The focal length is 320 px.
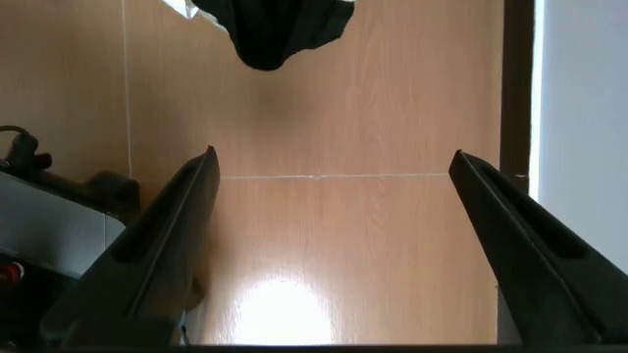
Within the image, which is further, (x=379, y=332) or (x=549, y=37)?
(x=379, y=332)

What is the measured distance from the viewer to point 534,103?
0.624 meters

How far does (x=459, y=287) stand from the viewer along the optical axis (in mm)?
725

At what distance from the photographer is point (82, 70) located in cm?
66.2

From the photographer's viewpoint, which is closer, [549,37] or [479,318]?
[549,37]

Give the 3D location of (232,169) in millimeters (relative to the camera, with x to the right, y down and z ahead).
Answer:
(-172, -18, 688)

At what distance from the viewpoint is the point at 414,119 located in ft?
2.304

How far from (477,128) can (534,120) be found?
0.363 feet

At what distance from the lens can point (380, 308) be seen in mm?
717

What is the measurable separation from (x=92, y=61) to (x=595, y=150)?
0.950m

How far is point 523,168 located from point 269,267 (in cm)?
57.6

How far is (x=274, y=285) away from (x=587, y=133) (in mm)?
649

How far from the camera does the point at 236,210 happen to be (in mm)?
693

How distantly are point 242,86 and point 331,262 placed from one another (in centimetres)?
42.7

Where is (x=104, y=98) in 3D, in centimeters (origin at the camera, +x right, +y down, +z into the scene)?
(-43.8, -16.7, 66.7)

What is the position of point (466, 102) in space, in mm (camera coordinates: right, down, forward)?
(344, -167, 707)

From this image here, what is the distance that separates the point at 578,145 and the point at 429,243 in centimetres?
33.2

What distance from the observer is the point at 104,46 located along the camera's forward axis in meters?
0.661

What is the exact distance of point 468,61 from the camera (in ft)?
2.304

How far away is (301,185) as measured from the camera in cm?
69.6
